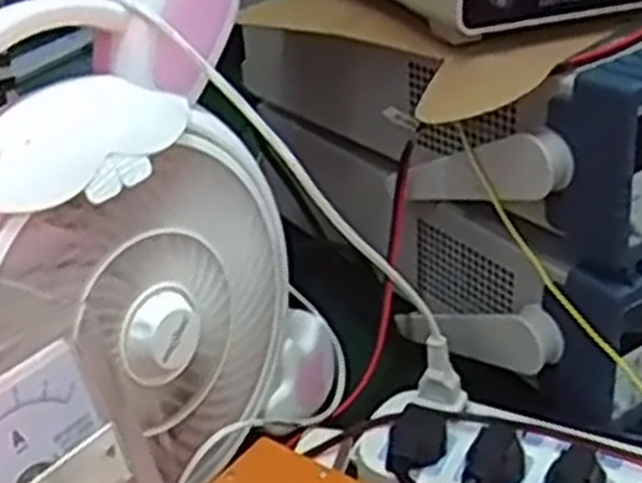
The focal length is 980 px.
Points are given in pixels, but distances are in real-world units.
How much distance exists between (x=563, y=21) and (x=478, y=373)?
0.702 feet

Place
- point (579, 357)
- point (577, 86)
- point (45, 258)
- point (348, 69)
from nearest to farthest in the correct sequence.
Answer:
point (45, 258) → point (577, 86) → point (579, 357) → point (348, 69)

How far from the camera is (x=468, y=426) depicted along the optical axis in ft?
1.735

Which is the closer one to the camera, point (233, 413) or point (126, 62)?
point (126, 62)

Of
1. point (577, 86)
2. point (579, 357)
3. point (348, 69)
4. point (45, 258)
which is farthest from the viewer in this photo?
point (348, 69)

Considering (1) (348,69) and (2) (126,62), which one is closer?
(2) (126,62)

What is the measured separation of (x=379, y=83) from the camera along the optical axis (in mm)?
610

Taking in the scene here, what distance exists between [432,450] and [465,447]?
2.0 centimetres

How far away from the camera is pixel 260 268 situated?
1.681 ft

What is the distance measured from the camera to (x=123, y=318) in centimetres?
43.8

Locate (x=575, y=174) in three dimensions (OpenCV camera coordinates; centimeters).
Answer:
(13.2, -3.5, 50.1)

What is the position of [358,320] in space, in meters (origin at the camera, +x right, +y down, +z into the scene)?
(0.025, 0.054, 0.671)

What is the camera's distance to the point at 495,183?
0.529m

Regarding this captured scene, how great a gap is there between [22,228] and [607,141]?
0.274 metres

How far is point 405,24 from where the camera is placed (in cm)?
57.4

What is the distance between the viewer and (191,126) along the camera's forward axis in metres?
0.463

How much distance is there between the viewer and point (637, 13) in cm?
53.9

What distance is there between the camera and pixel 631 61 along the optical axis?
1.591 ft

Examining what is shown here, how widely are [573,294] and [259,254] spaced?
0.172 meters

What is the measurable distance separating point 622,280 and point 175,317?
0.231 metres

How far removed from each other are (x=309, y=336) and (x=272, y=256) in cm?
6.9

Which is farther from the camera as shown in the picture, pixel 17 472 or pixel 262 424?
pixel 262 424

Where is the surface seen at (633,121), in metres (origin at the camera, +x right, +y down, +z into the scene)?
(0.149, -0.057, 0.460)
